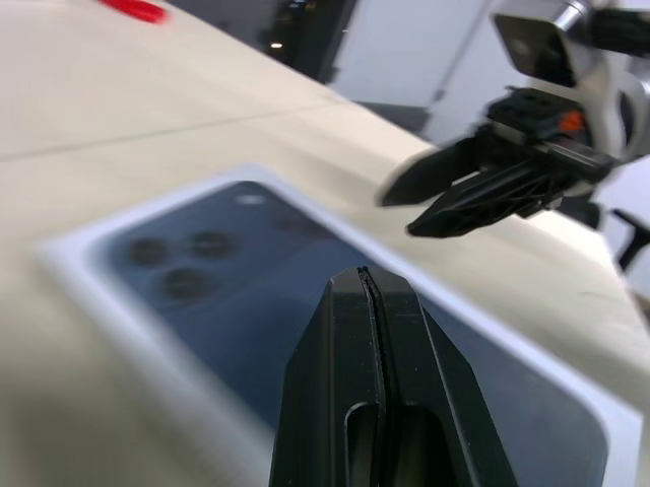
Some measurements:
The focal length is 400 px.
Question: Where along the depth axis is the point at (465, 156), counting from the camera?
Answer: 21.5 cm.

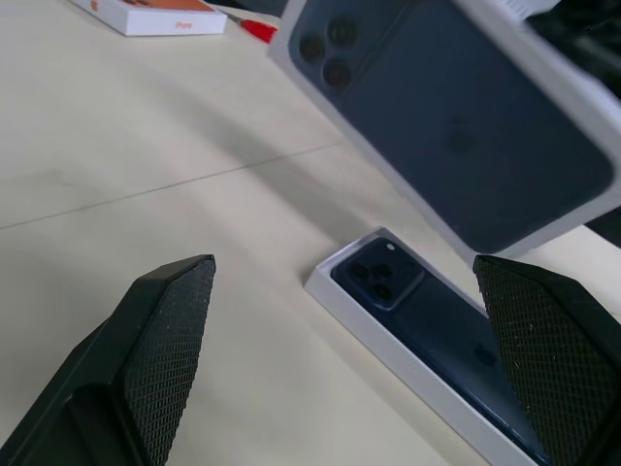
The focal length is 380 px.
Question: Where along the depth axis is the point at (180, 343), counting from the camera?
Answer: 7.8 cm.

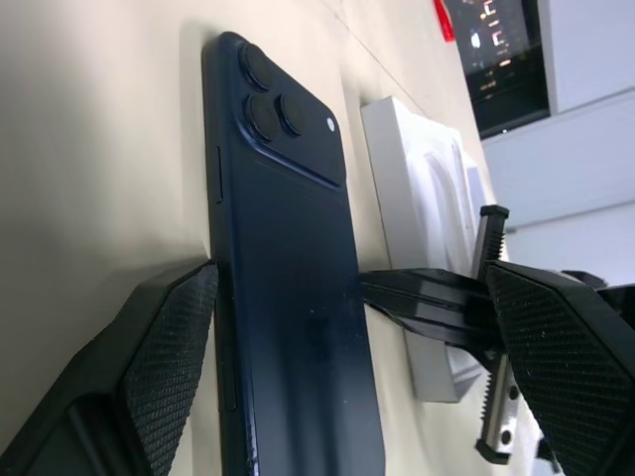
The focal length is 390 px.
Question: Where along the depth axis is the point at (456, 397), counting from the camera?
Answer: 19.3 cm.

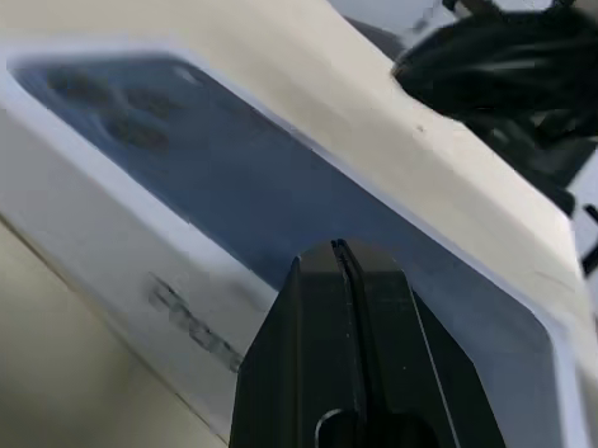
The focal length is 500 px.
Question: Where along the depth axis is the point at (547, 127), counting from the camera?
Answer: 17.2 cm.

